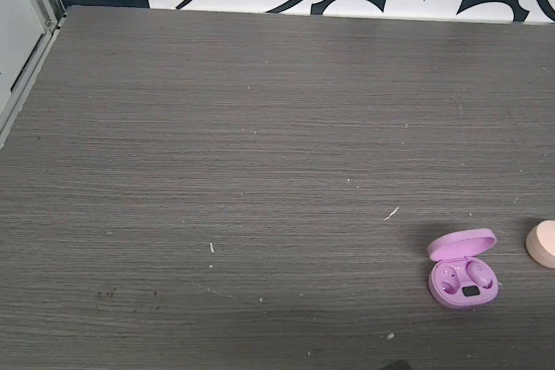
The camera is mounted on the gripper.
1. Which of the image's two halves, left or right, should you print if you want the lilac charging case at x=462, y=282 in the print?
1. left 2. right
2
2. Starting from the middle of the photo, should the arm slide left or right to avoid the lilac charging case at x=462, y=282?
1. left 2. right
1
